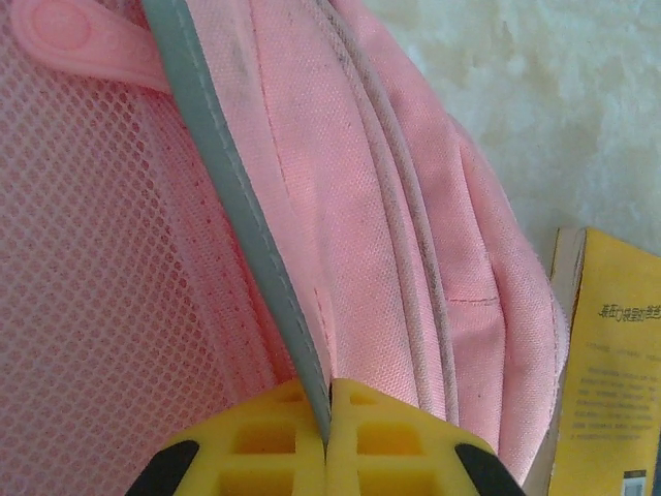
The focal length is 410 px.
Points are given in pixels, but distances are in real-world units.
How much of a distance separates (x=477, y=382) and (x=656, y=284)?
0.25 m

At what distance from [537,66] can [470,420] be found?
23.0cm

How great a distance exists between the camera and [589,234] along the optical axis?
10.14 inches

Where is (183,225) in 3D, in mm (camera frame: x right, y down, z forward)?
(-37, -7, 107)

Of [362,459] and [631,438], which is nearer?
[362,459]

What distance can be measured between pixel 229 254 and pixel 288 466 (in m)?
0.06

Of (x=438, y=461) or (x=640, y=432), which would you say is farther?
(x=640, y=432)

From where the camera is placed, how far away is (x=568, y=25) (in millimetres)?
271

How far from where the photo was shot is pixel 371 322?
0.12 m

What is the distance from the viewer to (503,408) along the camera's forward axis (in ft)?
0.47

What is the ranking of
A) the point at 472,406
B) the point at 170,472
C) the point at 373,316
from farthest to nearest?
1. the point at 472,406
2. the point at 373,316
3. the point at 170,472

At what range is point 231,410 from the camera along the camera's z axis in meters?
0.07

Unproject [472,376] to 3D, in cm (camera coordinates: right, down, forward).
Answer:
(5.1, 4.3, 13.9)

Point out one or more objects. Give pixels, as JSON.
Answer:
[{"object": "grey strip", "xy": [232, 191]}, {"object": "pink mesh panel", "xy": [93, 310]}]

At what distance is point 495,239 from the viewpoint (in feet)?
0.47

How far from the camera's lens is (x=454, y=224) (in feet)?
0.46

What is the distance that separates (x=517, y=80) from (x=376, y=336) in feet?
0.70

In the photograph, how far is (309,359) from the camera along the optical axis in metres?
0.08
